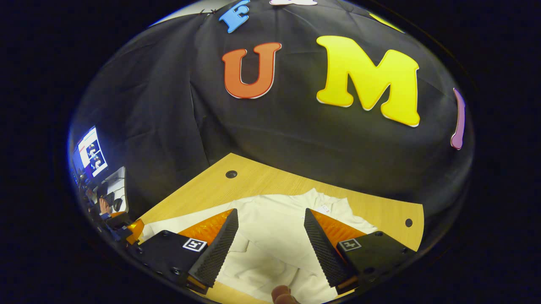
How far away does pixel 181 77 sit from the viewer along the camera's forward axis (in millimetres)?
535

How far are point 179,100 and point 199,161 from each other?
487 mm

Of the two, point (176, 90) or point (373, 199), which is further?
point (176, 90)

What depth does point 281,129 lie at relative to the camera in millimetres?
546

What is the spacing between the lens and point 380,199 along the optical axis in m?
0.44

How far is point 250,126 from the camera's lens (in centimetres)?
61.5

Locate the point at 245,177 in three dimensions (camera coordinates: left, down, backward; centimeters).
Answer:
(11.8, 11.2, -59.7)

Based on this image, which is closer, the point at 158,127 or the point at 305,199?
the point at 305,199

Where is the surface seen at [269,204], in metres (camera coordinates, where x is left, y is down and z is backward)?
(0.009, 0.197, -0.454)

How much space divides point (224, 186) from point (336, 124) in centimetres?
51.9

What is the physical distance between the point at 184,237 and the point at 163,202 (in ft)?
1.86

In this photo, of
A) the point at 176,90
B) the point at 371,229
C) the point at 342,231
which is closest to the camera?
the point at 342,231

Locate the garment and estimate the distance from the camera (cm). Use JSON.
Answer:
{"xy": [270, 236], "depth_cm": 34.5}

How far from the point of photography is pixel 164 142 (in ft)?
2.10

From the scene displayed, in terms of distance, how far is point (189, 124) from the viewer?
71.6 centimetres

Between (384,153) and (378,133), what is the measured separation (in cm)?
9.4

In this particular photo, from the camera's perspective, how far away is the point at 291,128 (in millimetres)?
519

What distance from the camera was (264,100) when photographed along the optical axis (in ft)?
1.68
